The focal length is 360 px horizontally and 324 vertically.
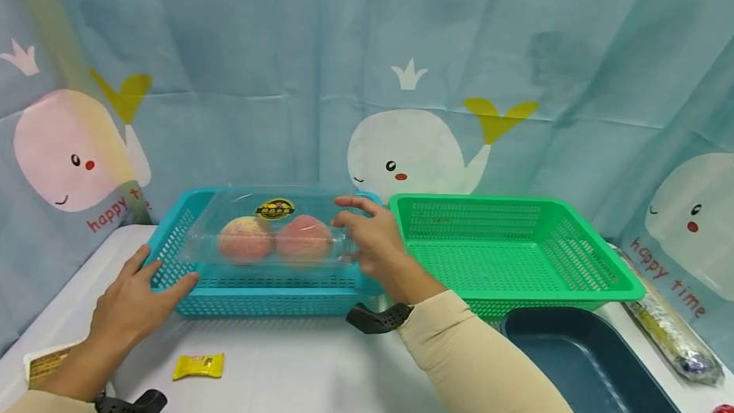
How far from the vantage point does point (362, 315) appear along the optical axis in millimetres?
361

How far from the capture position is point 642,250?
0.703 metres

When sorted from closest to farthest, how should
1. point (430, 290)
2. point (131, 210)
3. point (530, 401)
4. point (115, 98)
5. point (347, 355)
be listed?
point (530, 401), point (430, 290), point (347, 355), point (115, 98), point (131, 210)

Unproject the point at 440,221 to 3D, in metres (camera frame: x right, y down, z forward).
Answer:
(0.143, 0.033, 0.707)

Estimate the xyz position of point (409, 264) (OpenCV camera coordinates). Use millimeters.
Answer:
(47, 70, 395)

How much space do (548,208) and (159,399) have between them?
68.9 cm

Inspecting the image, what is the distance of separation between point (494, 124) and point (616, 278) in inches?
12.71

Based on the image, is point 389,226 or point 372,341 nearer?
point 389,226

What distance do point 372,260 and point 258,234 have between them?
6.42 inches

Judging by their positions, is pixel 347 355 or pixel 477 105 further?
pixel 477 105

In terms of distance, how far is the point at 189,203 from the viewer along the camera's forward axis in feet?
2.066

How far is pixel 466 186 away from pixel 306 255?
1.176 feet

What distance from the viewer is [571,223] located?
66.0 centimetres

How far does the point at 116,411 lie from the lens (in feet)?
1.144

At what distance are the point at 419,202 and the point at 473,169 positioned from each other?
0.117m

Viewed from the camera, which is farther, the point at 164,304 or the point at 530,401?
the point at 164,304

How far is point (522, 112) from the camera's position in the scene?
0.591m

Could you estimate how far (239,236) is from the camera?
1.548 feet

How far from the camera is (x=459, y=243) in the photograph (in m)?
0.728

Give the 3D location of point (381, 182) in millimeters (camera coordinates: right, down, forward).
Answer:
(27, -48, 667)

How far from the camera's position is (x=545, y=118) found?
0.601 m

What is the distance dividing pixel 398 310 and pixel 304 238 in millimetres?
171

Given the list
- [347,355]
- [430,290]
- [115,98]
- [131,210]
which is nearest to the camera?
[430,290]
